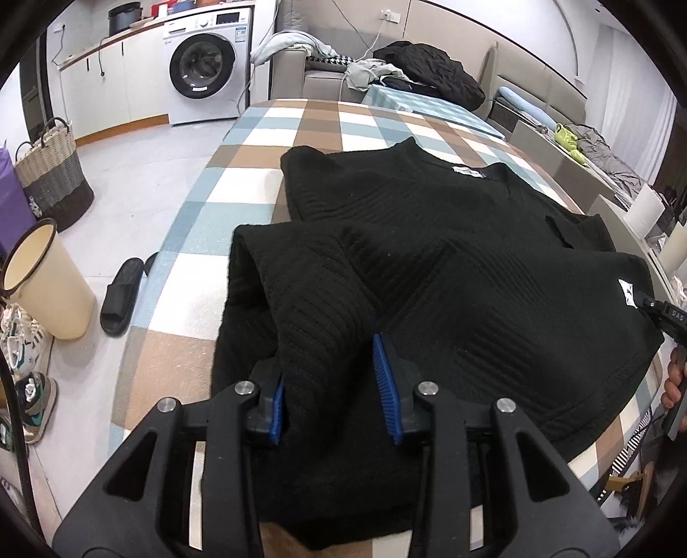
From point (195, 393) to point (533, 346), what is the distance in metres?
0.213

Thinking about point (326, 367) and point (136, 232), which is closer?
point (326, 367)

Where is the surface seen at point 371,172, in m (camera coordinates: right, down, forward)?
(0.037, -0.105, 0.267)

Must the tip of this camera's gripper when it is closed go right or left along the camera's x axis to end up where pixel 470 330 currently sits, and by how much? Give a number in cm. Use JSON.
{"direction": "right", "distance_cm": 8.2}

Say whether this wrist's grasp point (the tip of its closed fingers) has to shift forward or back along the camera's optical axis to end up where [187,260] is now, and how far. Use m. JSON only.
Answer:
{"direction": "forward", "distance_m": 0.058}

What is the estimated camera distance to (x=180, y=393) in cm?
12.4

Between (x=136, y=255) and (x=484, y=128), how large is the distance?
5.578 feet

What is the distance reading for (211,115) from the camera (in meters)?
1.677

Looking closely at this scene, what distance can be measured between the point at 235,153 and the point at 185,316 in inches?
9.55

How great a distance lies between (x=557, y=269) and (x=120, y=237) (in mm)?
1360

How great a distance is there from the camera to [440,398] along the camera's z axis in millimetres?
69

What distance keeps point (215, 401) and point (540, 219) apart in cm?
42.3

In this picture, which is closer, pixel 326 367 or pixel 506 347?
pixel 326 367

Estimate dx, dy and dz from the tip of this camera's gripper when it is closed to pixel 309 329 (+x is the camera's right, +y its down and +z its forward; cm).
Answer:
(-1.1, -1.2, -2.8)

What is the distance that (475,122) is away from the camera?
113.2cm

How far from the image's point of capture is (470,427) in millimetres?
62

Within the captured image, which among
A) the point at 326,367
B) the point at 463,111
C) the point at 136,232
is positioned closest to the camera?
the point at 326,367

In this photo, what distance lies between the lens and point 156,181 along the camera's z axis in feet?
3.770

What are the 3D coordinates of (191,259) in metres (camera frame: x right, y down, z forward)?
(-0.116, -0.010, 0.189)

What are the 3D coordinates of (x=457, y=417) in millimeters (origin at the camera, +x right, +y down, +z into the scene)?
(33, 40, 59)

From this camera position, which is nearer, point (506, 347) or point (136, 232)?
point (506, 347)

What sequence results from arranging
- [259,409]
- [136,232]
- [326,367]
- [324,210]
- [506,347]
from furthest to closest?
[136,232], [324,210], [506,347], [326,367], [259,409]

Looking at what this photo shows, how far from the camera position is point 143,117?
5.192ft

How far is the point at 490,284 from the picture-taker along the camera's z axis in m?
0.166

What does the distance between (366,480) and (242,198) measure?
0.251m

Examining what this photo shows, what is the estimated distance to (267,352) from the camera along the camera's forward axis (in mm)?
134

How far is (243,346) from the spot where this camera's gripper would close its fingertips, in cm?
5.2
